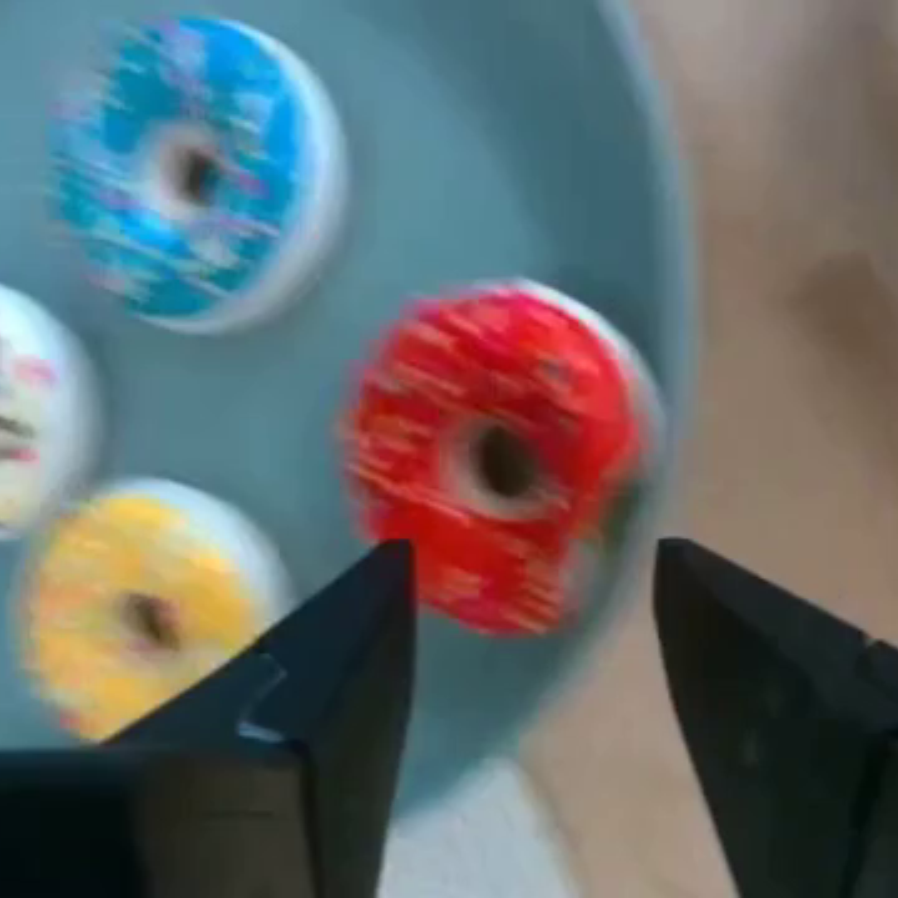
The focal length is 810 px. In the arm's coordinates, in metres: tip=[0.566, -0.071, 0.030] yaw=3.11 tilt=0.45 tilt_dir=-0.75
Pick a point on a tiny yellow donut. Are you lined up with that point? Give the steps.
Tiny yellow donut: at (155, 582)
Spot straight below the gripper: (556, 583)
Error right in the image ≈ -0.065 m
Error up in the image ≈ -0.005 m
Image right, in the arm's axes = (cos(yaw), sin(yaw)) = (cos(3.11), sin(3.11)) = (-1.000, 0.032)
Image up, in the arm's axes = (-sin(yaw), cos(yaw)) = (-0.032, -1.000)
Move = error right * image right + error up * image up = -0.065 * (-1.000, 0.032) + (-0.005) * (-0.032, -1.000) = (0.065, 0.003) m
Target = tip + move = (0.566, -0.071) + (0.065, 0.003) = (0.631, -0.068) m
Distance to move = sqrt(0.065^2 + 0.003^2) = 0.065 m
Lined up (within 0.02 m)? 0.065 >= 0.02, so no
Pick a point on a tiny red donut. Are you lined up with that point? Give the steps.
Tiny red donut: at (505, 387)
Spot straight below the gripper: (556, 583)
Error right in the image ≈ -0.007 m
Error up in the image ≈ 0.026 m
Image right, in the arm's axes = (cos(yaw), sin(yaw)) = (cos(3.11), sin(3.11)) = (-1.000, 0.032)
Image up, in the arm's axes = (-sin(yaw), cos(yaw)) = (-0.032, -1.000)
Move = error right * image right + error up * image up = -0.007 * (-1.000, 0.032) + 0.026 * (-0.032, -1.000) = (0.006, -0.026) m
Target = tip + move = (0.566, -0.071) + (0.006, -0.026) = (0.572, -0.097) m
Distance to move = sqrt(0.006^2 + (-0.026)^2) = 0.027 m
Lined up (within 0.02 m)? 0.027 >= 0.02, so no
